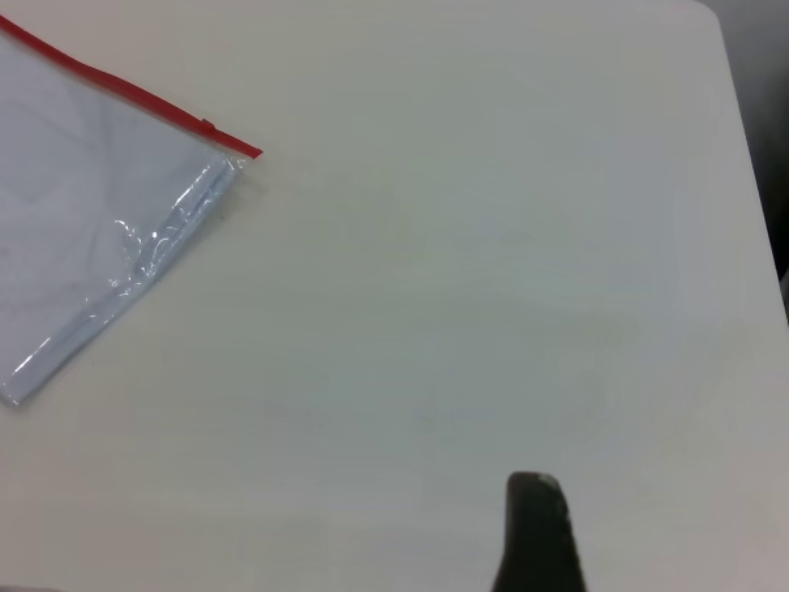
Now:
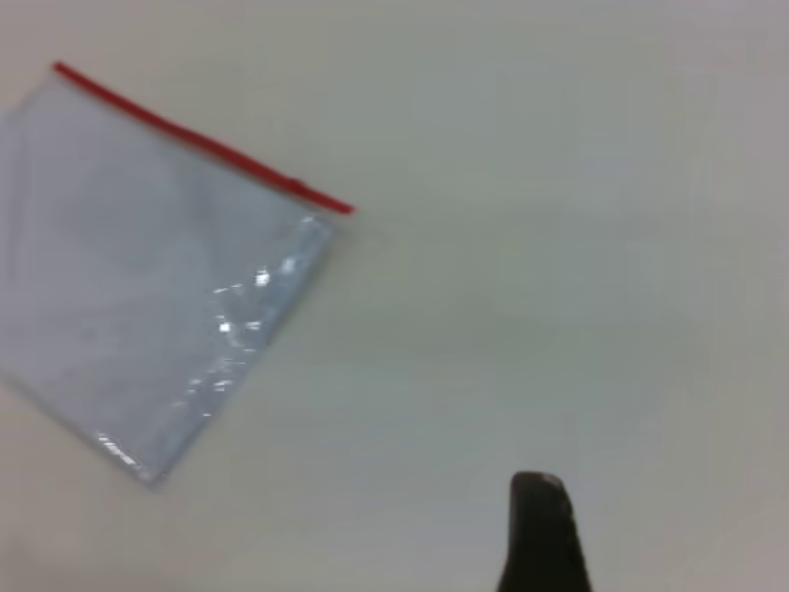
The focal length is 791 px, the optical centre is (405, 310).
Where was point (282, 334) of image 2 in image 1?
[177, 268]
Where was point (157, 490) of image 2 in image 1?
[26, 411]
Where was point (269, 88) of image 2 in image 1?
[186, 40]
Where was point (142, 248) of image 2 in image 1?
[36, 175]
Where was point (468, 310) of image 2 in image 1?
[369, 260]
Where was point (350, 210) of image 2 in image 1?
[257, 154]
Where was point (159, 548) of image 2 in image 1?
[23, 468]
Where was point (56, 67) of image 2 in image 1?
out of view
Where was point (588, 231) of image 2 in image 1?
[489, 198]
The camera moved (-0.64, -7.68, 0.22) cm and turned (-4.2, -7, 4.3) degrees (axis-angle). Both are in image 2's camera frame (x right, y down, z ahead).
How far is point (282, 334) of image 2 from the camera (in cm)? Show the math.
Match in image 1: (177, 268)
Lens distortion: small
Without the rotation = (177, 268) rotated by (4.2, 7, -4.3) degrees = (273, 225)
Disparity in y = 225 - 334 = -109 px
Pixels from centre = 225 - 310 = -85 px
Depth = (focal length * move down - pixels from centre * move ahead) / disparity = (791 * (-7.68) - (-85) * 0.22) / (-109) = (-6074.88 - (-18.7)) / (-109) = -6056.18 / (-109) = 55.6 cm
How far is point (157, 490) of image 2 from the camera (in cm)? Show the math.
Match in image 1: (26, 411)
Lens distortion: small
Without the rotation = (26, 411) rotated by (4.2, 7, -4.3) degrees = (147, 372)
Disparity in y = 372 - 490 = -118 px
Pixels from centre = 372 - 310 = 62 px
Depth = (focal length * move down - pixels from centre * move ahead) / disparity = (791 * (-7.68) - 62 * 0.22) / (-118) = (-6074.88 - 13.64) / (-118) = -6088.52 / (-118) = 51.6 cm
